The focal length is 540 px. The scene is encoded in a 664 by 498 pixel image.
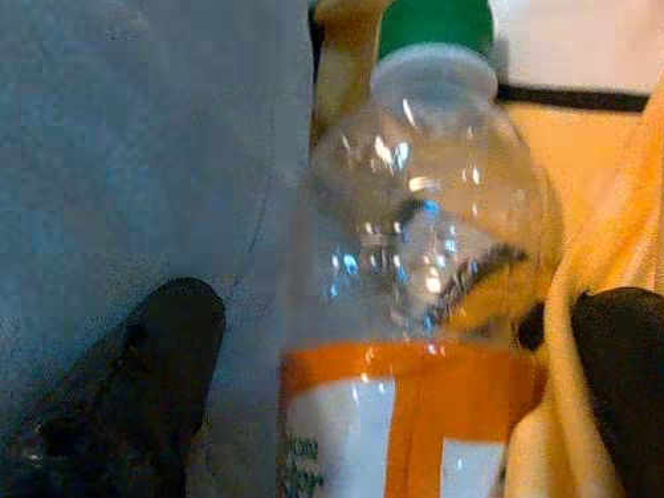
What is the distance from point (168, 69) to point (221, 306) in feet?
0.144

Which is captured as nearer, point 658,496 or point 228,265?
point 658,496

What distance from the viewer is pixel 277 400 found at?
0.376ft

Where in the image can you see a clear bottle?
[414, 289]

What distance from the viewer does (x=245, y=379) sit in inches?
4.73

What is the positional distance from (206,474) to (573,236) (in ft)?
0.308

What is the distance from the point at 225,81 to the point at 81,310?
0.057 meters

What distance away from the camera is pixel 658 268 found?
0.317 feet

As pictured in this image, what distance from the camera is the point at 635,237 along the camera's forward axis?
102 mm

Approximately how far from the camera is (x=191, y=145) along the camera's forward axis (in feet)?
0.333

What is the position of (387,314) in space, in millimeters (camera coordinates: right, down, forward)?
(11, 13, 101)

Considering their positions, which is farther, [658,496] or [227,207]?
[227,207]

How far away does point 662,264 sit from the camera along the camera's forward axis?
9.5 cm

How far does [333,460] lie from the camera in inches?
3.69

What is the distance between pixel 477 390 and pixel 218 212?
2.39 inches

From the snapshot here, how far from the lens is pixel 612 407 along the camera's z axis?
0.266 ft

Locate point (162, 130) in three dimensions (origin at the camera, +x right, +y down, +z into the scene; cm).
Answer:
(-2.9, -2.0, 9.4)
